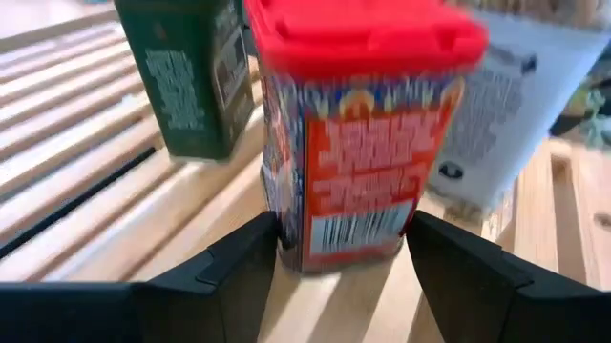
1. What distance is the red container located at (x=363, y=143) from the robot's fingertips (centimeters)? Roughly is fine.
5
